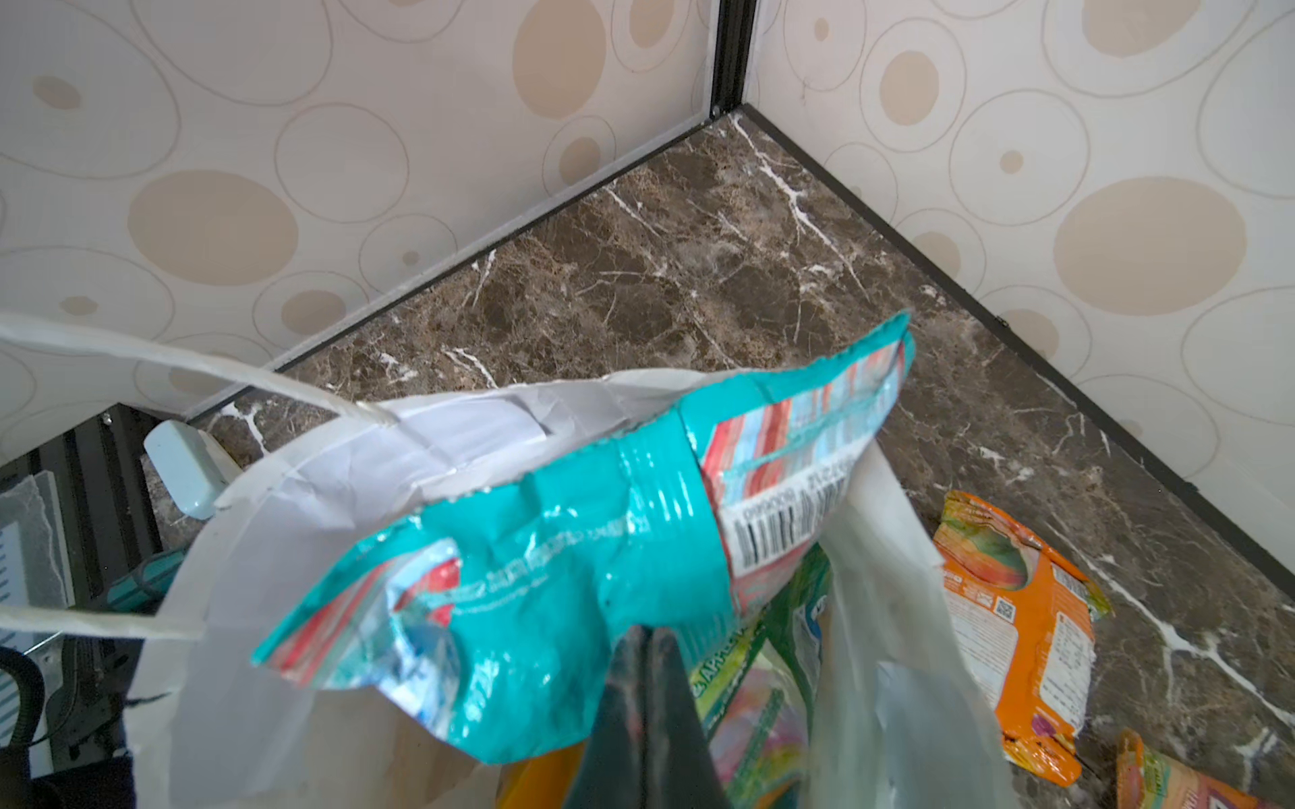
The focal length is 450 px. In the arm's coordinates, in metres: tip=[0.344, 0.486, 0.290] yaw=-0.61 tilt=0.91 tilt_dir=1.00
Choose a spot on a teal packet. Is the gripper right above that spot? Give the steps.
Teal packet: pixel (560, 560)
Where the gripper would land: (658, 638)
Gap right in the image ≈ -0.014 m
Gap up in the image ≈ 0.015 m
Image right, in the arm's axes = (cos(yaw), sin(yaw)) = (cos(-0.61), sin(-0.61)) = (0.820, -0.573)
Image up, in the arm's axes = (-sin(yaw), cos(yaw)) = (0.573, 0.820)
Move = gap right × image right + gap up × image up = -0.014 × (0.820, -0.573) + 0.015 × (0.573, 0.820) = (-0.003, 0.020) m
New position = tip + move = (0.344, 0.486) + (-0.003, 0.020) = (0.341, 0.506) m
Distance to move = √((-0.003)² + 0.020²) = 0.02022 m
Lined up (within 0.02 m)? 0.02022 ≥ 0.02, so no
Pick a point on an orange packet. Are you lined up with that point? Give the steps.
Orange packet: pixel (1015, 609)
Where the gripper would land: (658, 638)
Gap right in the image ≈ 0.241 m
Gap up in the image ≈ 0.016 m
Image right, in the arm's axes = (cos(yaw), sin(yaw)) = (cos(-0.61), sin(-0.61)) = (0.820, -0.573)
Image up, in the arm's axes = (-sin(yaw), cos(yaw)) = (0.573, 0.820)
Move = gap right × image right + gap up × image up = 0.241 × (0.820, -0.573) + 0.016 × (0.573, 0.820) = (0.207, -0.125) m
New position = tip + move = (0.344, 0.486) + (0.207, -0.125) = (0.551, 0.361) m
Distance to move = √(0.207² + (-0.125)²) = 0.242 m
Lined up (within 0.02 m)? 0.242 ≥ 0.02, so no
